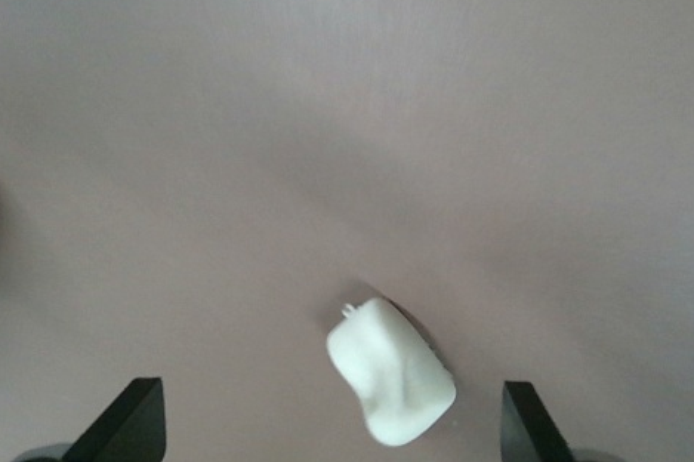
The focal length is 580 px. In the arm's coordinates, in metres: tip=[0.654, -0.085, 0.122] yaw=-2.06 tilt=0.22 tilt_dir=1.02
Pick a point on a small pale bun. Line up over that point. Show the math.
Small pale bun: pixel (391, 378)
Where the gripper would land: (400, 306)
Offset right in the picture ≈ -0.001 m
Offset up in the picture ≈ -0.026 m
Picture right, in the arm's axes = (cos(yaw), sin(yaw)) = (cos(-2.06), sin(-2.06)) = (-0.470, -0.883)
Picture up, in the arm's axes = (-sin(yaw), cos(yaw)) = (0.883, -0.470)
Move = offset right × picture right + offset up × picture up = -0.001 × (-0.470, -0.883) + (-0.026) × (0.883, -0.470) = (-0.022, 0.013) m
Goal = tip + move = (0.654, -0.085) + (-0.022, 0.013) = (0.632, -0.072) m
Distance to move = √((-0.022)² + 0.013²) = 0.026 m
Already lined up (within 0.02 m)? 0.026 ≥ 0.02, so no
